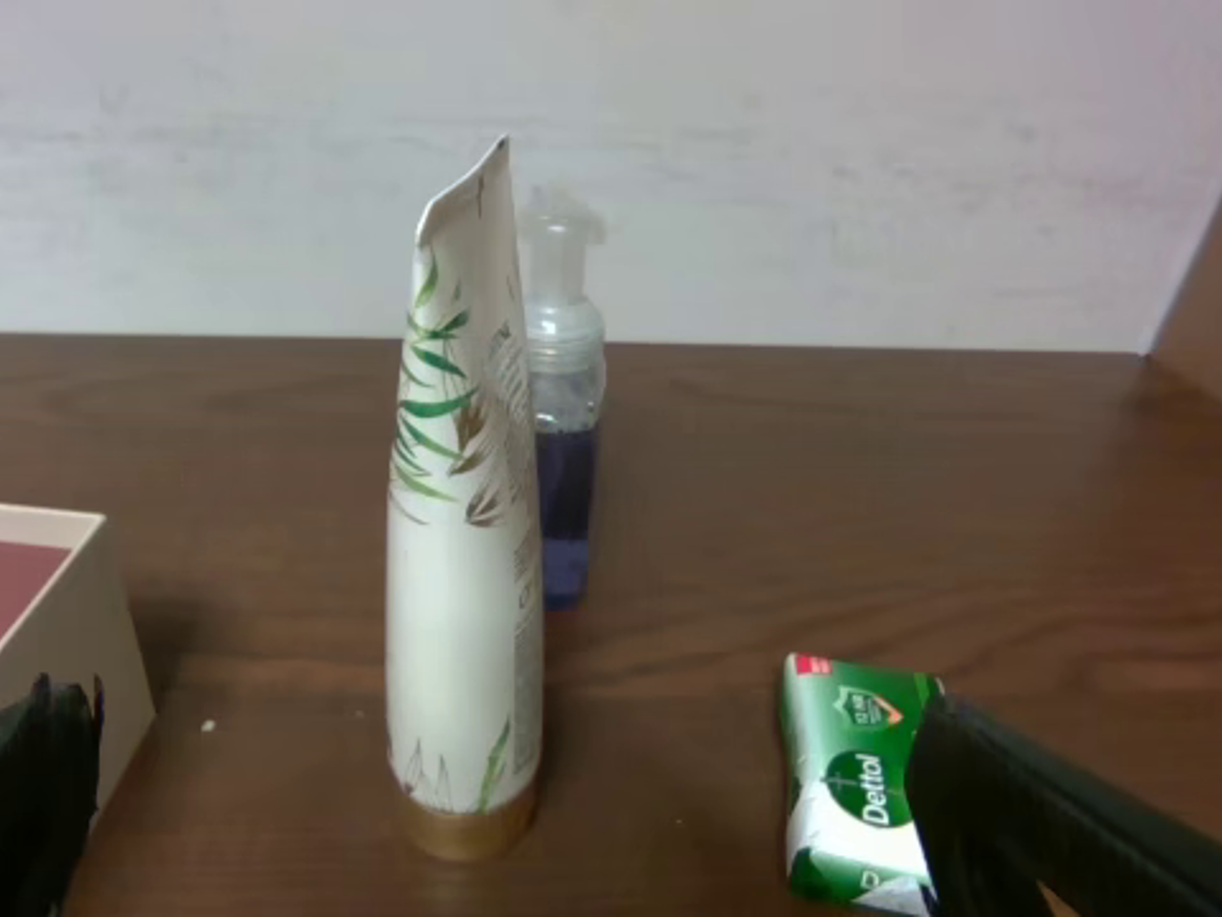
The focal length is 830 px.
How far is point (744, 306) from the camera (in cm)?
60.8
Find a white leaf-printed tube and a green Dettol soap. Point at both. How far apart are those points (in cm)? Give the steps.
White leaf-printed tube: at (464, 526), depth ~ 20.1 cm
Green Dettol soap: at (854, 704), depth ~ 29.0 cm
Difference in the image plane ~ 15.1 cm
Depth difference = 29.0 - 20.1 = 8.9 cm
Straight-line distance = sqrt(difference in the image plane**2 + depth difference**2) = sqrt(15.1**2 + 8.9**2) = 17.5 cm
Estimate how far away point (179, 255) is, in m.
0.57
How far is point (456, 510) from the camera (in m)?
0.20
